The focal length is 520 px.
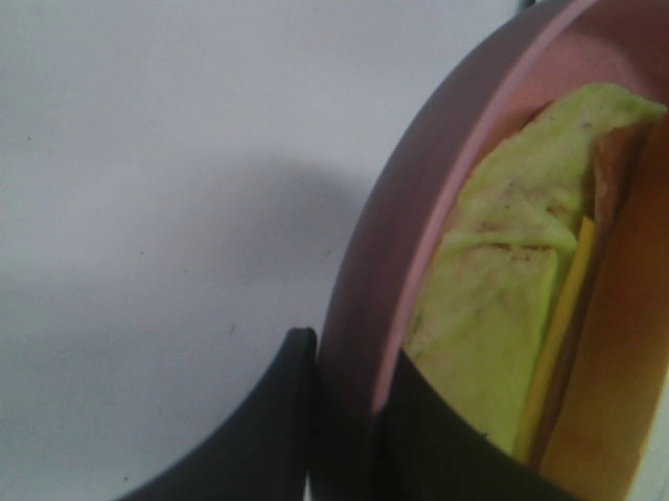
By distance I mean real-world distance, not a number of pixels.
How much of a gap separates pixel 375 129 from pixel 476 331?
25.5cm

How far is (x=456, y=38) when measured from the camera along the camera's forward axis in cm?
40.2

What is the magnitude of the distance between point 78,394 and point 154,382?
1.51 inches

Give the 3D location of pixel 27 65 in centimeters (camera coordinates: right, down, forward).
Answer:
(-13.3, -7.2, 23.0)

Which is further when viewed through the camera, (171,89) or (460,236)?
(171,89)

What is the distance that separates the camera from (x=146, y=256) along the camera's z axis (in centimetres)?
27.6

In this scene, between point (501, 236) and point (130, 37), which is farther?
point (130, 37)

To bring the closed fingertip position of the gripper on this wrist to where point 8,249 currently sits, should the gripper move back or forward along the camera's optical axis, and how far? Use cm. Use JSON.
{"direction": "forward", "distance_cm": 11.5}

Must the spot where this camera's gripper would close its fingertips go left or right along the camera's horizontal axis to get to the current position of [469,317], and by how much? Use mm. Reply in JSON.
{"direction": "right", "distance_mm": 33}

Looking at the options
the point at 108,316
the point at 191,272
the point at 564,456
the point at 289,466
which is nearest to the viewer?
the point at 289,466

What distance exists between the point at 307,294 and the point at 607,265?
240 mm

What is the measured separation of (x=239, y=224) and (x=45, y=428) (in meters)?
0.141

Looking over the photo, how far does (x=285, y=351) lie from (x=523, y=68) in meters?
0.067

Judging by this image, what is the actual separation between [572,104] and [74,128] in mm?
214

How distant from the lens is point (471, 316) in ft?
0.422

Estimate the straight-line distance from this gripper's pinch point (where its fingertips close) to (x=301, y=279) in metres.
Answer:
0.225

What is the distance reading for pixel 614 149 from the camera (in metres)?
0.130

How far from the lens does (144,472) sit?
0.296m

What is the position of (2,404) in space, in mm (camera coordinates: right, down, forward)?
(-154, 81, 244)

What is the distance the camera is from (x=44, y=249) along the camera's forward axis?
0.245 m

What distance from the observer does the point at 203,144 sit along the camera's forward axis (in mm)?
285

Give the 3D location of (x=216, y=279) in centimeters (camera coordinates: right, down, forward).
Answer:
(-6.8, 2.9, 30.4)

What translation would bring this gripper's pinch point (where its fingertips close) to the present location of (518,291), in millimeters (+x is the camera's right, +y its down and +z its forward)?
(46, -16, 9)

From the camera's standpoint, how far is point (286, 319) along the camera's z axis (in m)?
0.342

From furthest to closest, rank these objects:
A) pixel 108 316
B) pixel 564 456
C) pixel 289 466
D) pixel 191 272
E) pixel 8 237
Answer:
pixel 191 272 → pixel 108 316 → pixel 8 237 → pixel 564 456 → pixel 289 466

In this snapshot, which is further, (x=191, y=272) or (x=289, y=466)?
(x=191, y=272)

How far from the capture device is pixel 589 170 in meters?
0.130
